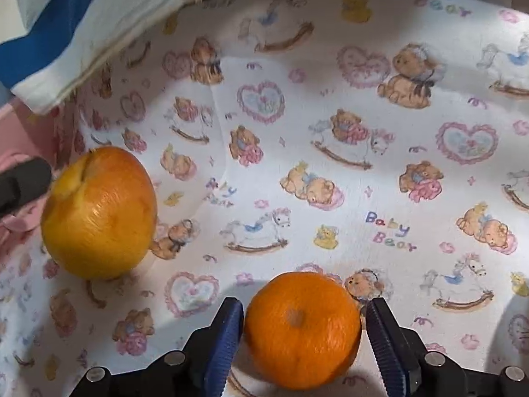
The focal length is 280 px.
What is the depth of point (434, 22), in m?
0.096
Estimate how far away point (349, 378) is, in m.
0.119
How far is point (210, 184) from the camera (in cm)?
22.4
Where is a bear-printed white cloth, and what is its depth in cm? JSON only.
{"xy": [396, 205], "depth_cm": 18.7}
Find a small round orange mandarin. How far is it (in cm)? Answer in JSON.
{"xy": [302, 330], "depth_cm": 9.7}
